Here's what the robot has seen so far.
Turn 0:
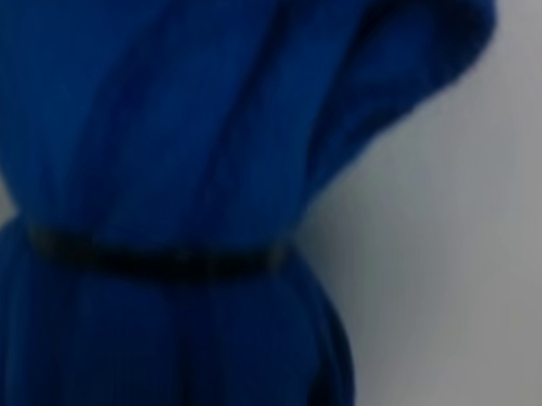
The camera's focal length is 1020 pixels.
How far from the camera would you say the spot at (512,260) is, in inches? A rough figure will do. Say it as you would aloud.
seven inches
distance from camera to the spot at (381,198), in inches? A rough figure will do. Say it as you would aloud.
seven inches
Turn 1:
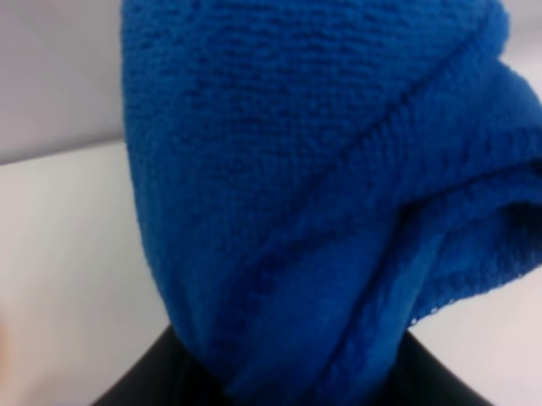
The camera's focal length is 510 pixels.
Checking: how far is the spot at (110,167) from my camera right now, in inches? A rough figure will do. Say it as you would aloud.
fourteen inches
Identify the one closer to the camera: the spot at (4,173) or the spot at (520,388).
the spot at (520,388)
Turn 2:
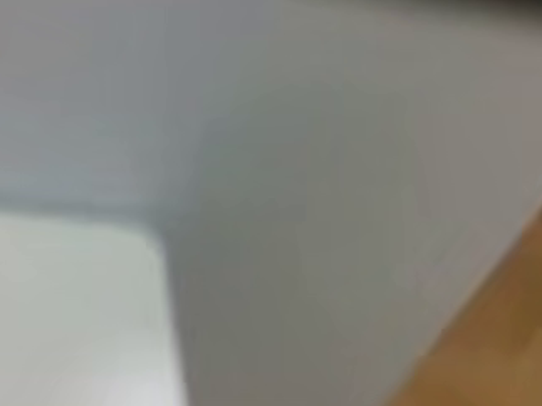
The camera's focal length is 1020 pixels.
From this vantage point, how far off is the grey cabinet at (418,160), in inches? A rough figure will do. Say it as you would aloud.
thirty-six inches
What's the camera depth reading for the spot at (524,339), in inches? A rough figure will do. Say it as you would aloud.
eighty-five inches
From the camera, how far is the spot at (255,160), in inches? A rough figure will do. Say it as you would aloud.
thirty-four inches
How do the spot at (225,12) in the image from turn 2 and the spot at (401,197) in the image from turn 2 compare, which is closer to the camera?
the spot at (225,12) in the image from turn 2
